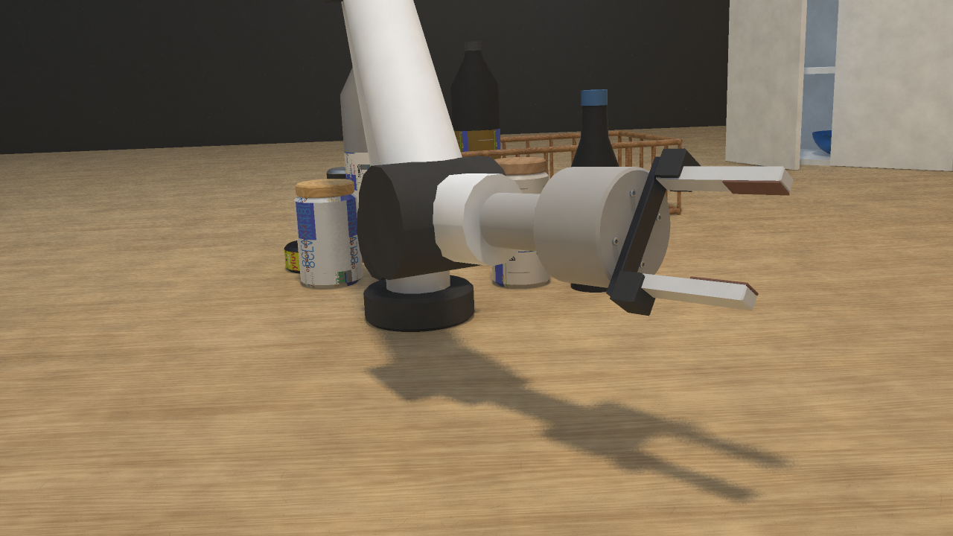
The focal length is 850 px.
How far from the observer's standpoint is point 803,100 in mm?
2360

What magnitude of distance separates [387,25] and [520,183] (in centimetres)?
27.6

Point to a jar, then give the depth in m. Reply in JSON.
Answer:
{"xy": [327, 233], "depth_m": 1.040}

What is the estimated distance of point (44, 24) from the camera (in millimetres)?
3472

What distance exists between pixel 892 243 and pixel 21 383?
1092 millimetres

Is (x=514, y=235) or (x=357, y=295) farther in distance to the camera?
(x=357, y=295)

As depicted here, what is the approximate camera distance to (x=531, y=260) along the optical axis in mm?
1013

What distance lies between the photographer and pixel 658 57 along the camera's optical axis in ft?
11.619

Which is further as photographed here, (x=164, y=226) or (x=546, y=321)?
(x=164, y=226)

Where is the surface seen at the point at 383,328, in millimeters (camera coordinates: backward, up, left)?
(-877, -63, 96)

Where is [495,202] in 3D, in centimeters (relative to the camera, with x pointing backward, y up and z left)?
(-61.4, 4.8, -1.4)

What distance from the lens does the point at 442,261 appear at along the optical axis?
660 millimetres

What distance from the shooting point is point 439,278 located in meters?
0.887

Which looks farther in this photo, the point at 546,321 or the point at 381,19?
the point at 546,321

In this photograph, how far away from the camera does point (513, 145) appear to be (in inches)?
119.57

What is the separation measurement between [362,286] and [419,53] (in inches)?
14.90

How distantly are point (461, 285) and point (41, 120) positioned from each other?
3.269m

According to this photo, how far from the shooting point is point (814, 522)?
1.573ft
